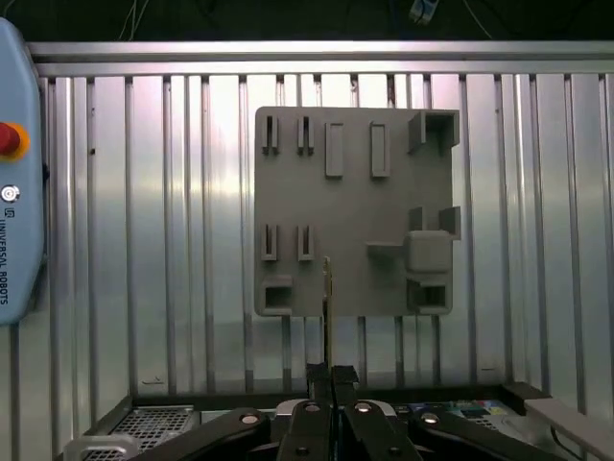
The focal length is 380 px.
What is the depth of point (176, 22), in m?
1.226
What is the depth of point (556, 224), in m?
0.412
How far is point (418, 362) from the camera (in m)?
0.401
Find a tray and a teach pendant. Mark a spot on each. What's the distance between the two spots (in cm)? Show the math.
Tray: pixel (355, 183), depth ≈ 39.6 cm
Teach pendant: pixel (19, 173), depth ≈ 35.7 cm
Gap across the image ≈ 32.3 cm
Depth gap = 39.6 − 35.7 = 3.9 cm
Total distance = √(gap across the image² + depth gap²) = √(32.3² + 3.9²) = 32.5 cm
